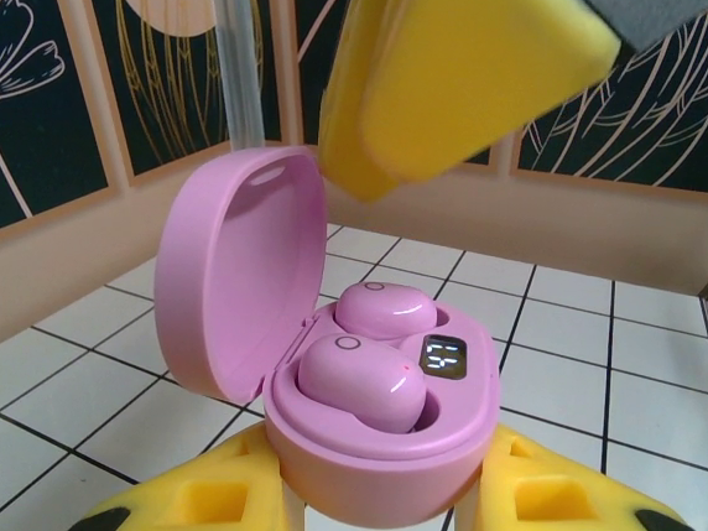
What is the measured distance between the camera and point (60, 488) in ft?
1.224

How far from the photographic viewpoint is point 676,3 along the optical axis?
7.2cm

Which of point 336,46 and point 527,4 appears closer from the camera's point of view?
point 527,4

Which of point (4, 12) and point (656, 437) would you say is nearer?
point (656, 437)

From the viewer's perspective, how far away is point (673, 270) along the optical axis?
2.161 feet

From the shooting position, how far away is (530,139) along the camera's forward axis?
2.205 ft

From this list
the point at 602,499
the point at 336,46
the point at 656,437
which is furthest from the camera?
the point at 336,46

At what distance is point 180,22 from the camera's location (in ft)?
2.292

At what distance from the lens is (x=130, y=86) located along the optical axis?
0.643 metres

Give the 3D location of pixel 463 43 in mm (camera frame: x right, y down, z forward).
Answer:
(16, -33, 72)

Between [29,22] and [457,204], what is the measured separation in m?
0.572

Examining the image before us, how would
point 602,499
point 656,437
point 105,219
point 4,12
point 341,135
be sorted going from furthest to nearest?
point 105,219, point 4,12, point 656,437, point 341,135, point 602,499

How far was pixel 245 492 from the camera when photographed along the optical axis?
0.069m

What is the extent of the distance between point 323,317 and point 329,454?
4.1cm

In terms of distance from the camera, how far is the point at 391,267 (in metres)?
0.670

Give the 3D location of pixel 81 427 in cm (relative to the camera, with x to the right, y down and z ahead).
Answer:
(-23.8, 14.2, 42.7)

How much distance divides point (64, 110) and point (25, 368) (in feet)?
0.951

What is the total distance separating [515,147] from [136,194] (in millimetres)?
530

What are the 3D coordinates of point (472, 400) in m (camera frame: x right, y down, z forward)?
(0.019, 0.022, 0.077)

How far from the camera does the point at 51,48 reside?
1.785ft

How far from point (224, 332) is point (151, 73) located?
69.1cm

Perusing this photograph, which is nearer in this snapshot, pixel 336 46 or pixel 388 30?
pixel 388 30

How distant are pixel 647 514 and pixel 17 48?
64.5cm
